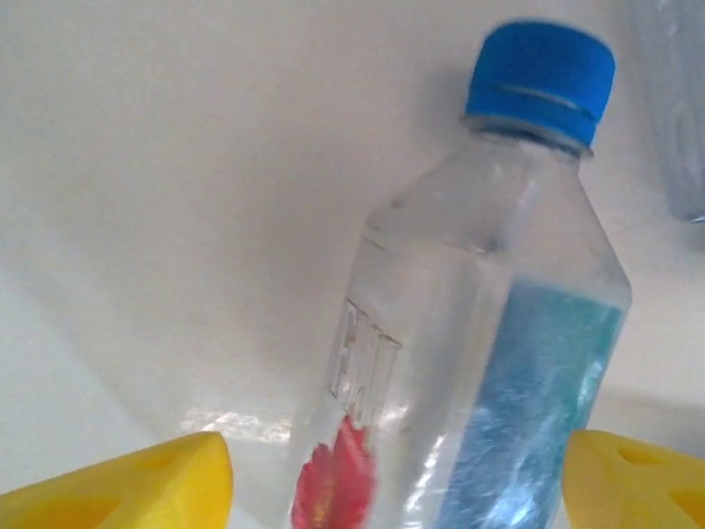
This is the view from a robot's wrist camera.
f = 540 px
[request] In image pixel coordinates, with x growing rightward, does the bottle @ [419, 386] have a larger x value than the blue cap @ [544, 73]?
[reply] no
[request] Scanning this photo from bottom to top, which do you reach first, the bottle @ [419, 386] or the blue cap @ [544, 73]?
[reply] the bottle
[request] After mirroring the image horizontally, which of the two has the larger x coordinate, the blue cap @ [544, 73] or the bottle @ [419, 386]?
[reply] the bottle
